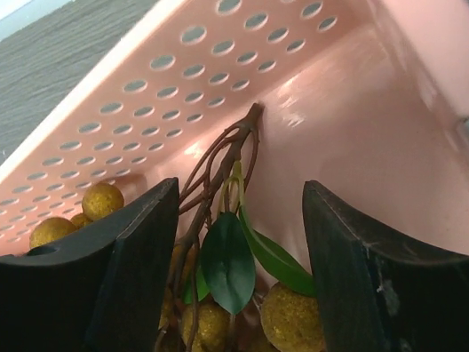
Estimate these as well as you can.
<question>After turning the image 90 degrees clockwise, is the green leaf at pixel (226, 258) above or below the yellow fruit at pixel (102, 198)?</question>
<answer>below</answer>
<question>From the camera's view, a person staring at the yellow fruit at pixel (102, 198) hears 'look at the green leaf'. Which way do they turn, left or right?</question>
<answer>right</answer>
